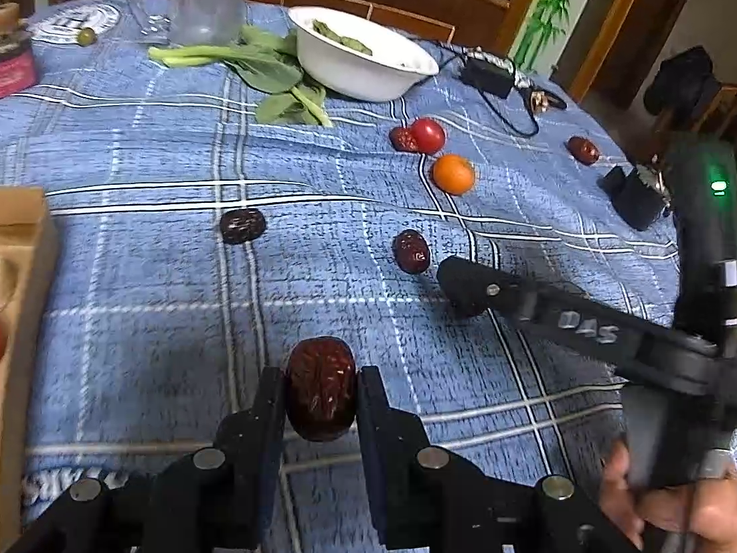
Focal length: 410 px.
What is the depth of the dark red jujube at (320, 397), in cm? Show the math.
True span ≈ 3.1 cm
Endpoints: (320, 336), (320, 441)
Span in pixels = 441 − 336 = 105 px
Depth = focal length × true span ÷ span in pixels = 410 × 3.1 ÷ 105 = 12.1 cm
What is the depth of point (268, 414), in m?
0.10
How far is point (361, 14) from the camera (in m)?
0.79
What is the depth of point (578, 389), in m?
0.21
